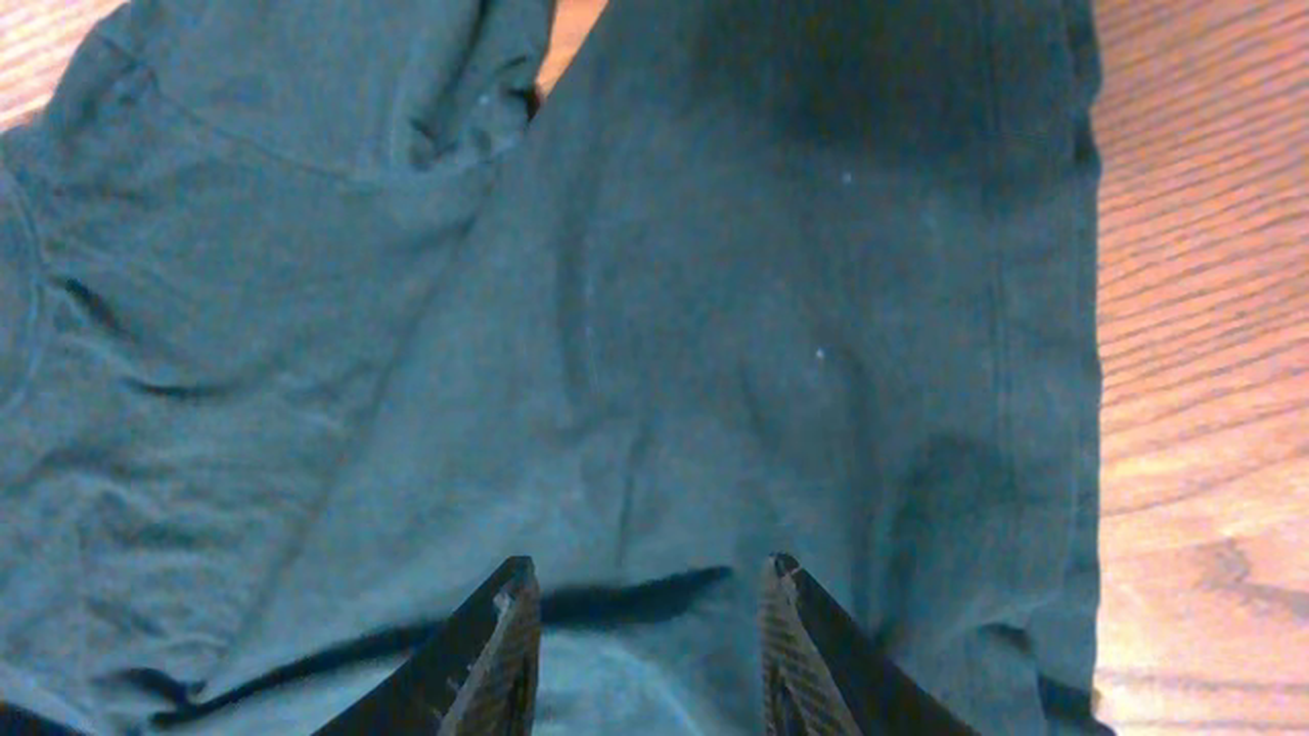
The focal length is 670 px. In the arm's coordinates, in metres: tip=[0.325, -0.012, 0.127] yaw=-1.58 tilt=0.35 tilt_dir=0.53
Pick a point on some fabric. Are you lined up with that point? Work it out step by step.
Fabric: pixel (665, 336)
Going straight down, the gripper lands at: (723, 414)
Error right in the image ~ -0.020 m
Error up in the image ~ 0.027 m
Image right, in the arm's axes = (cos(yaw), sin(yaw)) = (cos(-1.58), sin(-1.58)) = (-0.009, -1.000)
Image up, in the arm's axes = (-sin(yaw), cos(yaw)) = (1.000, -0.009)
Move = error right * image right + error up * image up = -0.020 * (-0.009, -1.000) + 0.027 * (1.000, -0.009) = (0.027, 0.020) m
Goal = tip + move = (0.325, -0.012) + (0.027, 0.020) = (0.352, 0.008) m
Distance to move = sqrt(0.027**2 + 0.020**2) = 0.034 m
Lined up (within 0.02 m)? 0.034 >= 0.02, so no
